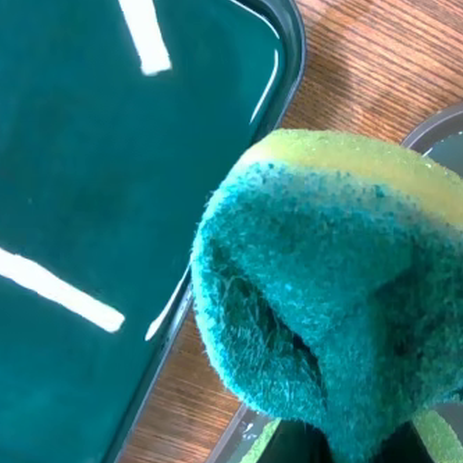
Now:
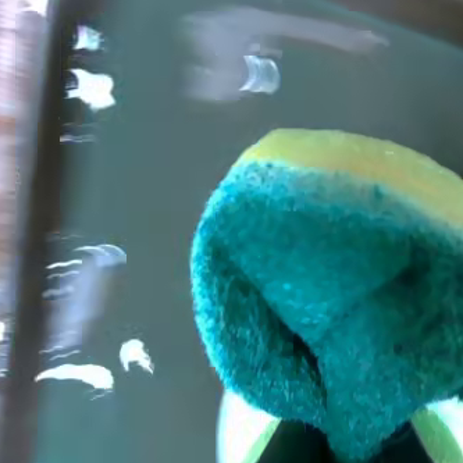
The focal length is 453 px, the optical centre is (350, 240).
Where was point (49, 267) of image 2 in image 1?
hidden
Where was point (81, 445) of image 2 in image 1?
hidden
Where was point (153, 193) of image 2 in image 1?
hidden
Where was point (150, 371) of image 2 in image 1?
hidden
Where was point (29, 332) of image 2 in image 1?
hidden
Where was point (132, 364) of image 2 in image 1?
hidden
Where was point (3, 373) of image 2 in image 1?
hidden
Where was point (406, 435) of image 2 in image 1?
on the gripper
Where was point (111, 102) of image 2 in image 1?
hidden
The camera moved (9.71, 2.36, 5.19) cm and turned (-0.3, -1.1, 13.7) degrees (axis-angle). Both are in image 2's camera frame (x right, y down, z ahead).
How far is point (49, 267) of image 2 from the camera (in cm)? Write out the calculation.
Match in image 1: hidden, so can't triangulate
Estimated depth ≈ 15.4 cm
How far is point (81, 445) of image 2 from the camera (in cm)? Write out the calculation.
Match in image 1: hidden, so can't triangulate
Estimated depth ≈ 17.5 cm
